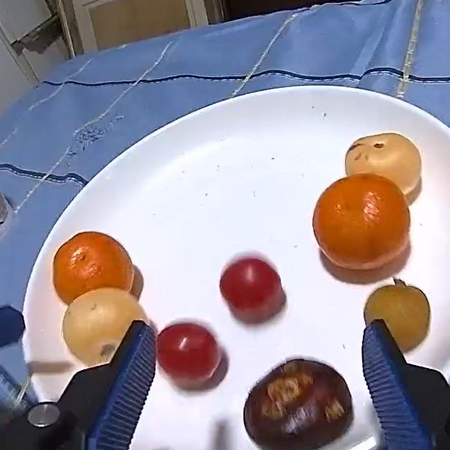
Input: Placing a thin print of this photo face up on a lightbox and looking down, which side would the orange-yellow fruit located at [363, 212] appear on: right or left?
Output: right
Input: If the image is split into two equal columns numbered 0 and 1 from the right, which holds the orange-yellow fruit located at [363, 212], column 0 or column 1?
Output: column 0
